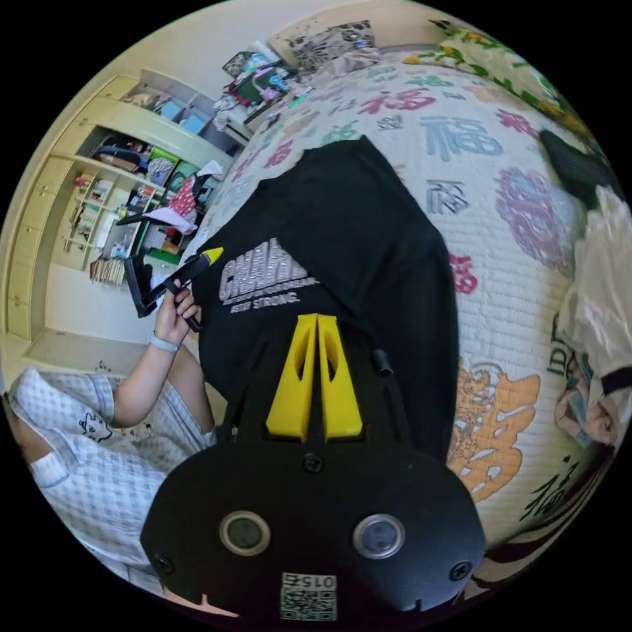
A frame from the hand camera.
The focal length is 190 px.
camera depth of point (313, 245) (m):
0.251
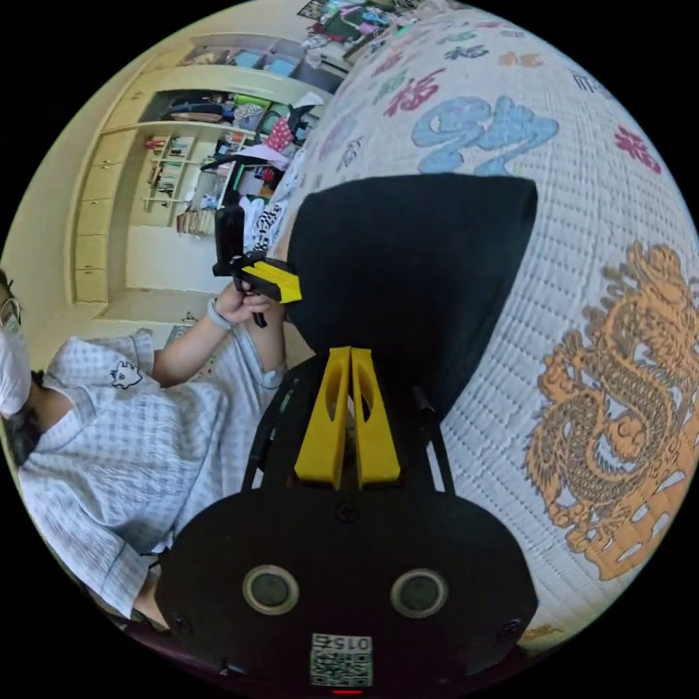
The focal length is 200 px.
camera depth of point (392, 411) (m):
0.080
